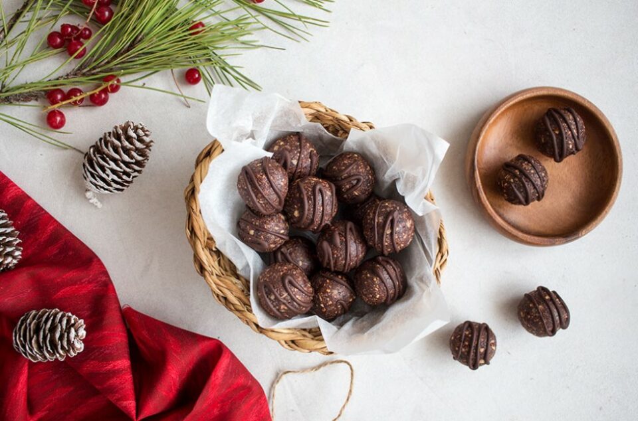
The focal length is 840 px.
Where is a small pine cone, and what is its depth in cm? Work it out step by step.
Location: (116, 159)
Edges: (86, 196), (144, 125)
Size in pixels = √((144 − 86)² + (196 − 125)²) = 92 px
Actual size ≈ 5.6 cm
Depth = focal length × actual size ÷ size in pixels = 840 × 5.6 ÷ 92 = 51.1 cm
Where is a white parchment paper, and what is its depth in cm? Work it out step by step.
Location: (395, 180)
Edges: (213, 89), (442, 324)
Size in pixels = √((442 − 213)² + (324 − 89)²) = 328 px
Actual size ≈ 19.3 cm
Depth = focal length × actual size ÷ size in pixels = 840 × 19.3 ÷ 328 = 49.4 cm
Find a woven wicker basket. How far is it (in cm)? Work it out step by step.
Location: (228, 273)
Edges: (228, 309), (337, 113)
Size in pixels = √((337 − 228)² + (309 − 113)²) = 224 px
Actual size ≈ 13.0 cm
Depth = focal length × actual size ÷ size in pixels = 840 × 13.0 ÷ 224 = 48.8 cm
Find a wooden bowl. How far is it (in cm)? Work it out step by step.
Location: (567, 177)
Edges: (484, 115), (601, 220)
Size in pixels = √((601 − 484)² + (220 − 115)²) = 157 px
Actual size ≈ 10.5 cm
Depth = focal length × actual size ÷ size in pixels = 840 × 10.5 ÷ 157 = 56.2 cm
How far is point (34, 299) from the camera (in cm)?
51.9
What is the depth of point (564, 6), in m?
0.579
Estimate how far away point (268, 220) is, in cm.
48.3
